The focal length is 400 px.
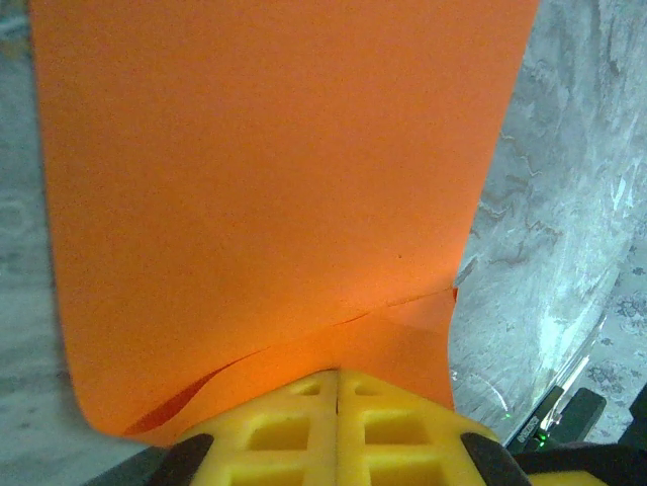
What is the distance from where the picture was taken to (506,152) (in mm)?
119

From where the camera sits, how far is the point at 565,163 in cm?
16.5

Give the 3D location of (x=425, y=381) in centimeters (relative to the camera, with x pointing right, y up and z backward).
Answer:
(3.1, -4.4, -12.7)

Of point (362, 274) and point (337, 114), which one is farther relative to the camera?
point (362, 274)

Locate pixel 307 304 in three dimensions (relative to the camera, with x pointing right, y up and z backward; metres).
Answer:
(-0.004, -0.012, -0.077)

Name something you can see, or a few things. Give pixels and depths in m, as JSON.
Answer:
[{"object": "grey marbled table", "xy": [551, 233], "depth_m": 0.189}, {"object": "sheet", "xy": [263, 182], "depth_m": 0.059}]

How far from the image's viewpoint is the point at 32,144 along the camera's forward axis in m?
0.038

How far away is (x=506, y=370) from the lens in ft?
0.743

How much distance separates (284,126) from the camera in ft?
0.192

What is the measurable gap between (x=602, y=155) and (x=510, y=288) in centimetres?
9.9

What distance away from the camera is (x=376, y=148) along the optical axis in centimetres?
7.4

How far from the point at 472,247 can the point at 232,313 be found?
3.43 inches

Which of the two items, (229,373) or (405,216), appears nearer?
(229,373)

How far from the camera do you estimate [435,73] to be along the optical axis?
0.079 meters

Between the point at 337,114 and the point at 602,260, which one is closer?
the point at 337,114

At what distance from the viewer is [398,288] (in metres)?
0.099

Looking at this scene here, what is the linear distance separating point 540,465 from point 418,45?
104 millimetres
